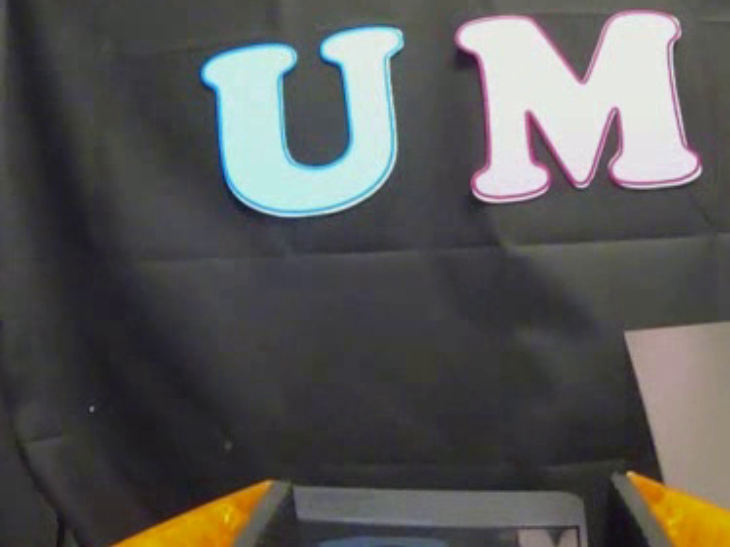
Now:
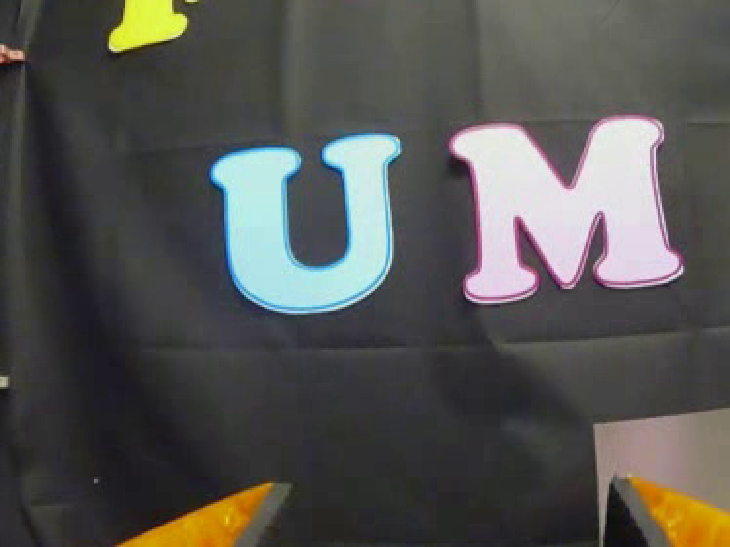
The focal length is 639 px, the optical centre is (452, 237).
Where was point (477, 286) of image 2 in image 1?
[486, 184]
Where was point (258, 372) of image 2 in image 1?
[256, 281]
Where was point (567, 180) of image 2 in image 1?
[580, 74]
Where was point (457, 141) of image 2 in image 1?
[464, 33]
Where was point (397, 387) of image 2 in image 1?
[402, 295]
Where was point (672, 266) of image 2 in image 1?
[689, 167]
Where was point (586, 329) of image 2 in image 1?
[600, 231]
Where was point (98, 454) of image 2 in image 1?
[93, 380]
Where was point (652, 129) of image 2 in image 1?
[669, 25]
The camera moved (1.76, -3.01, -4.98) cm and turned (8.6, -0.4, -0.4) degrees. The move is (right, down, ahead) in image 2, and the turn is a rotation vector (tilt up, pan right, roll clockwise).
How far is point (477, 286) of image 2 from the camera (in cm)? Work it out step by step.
Match in image 1: (486, 184)
Lens distortion: too large to triangulate
Estimated depth: about 96.6 cm
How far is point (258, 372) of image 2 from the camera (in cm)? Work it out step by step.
Match in image 1: (256, 281)
Lens distortion: too large to triangulate
Estimated depth: about 96.3 cm
